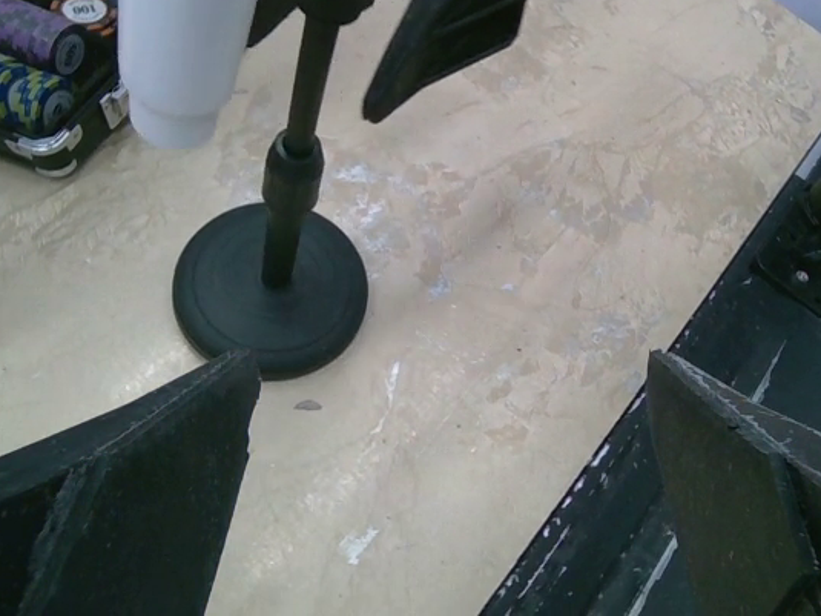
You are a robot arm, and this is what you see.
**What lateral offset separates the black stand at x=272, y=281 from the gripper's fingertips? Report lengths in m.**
left 0.114 m

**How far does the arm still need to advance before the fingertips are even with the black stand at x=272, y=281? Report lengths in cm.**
approx. 15.8 cm

